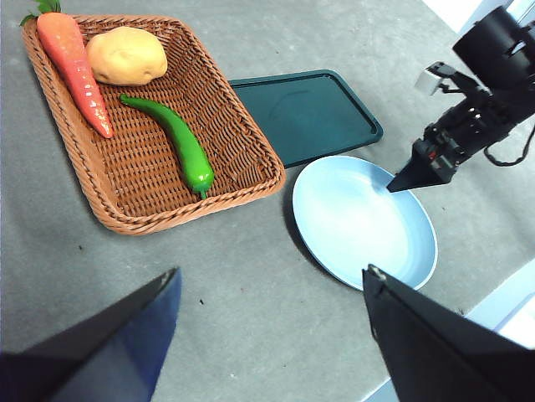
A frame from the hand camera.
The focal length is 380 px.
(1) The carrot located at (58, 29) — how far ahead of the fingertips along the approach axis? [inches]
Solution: Approximately 12.5 inches
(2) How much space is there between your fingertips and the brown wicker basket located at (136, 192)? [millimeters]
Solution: Approximately 300 millimeters
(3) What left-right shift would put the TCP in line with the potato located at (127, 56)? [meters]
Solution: 0.164 meters left
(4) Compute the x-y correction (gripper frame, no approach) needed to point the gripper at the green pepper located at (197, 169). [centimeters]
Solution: 8.0 centimeters left, 3.6 centimeters down
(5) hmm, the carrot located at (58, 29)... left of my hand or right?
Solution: Left
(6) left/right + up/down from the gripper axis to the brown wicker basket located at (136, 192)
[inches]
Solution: 5.6 inches left, 2.2 inches down
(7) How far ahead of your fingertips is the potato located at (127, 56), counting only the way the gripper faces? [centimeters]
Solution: Approximately 34.2 centimeters
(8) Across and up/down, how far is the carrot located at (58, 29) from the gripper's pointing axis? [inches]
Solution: 8.8 inches left, 4.0 inches up
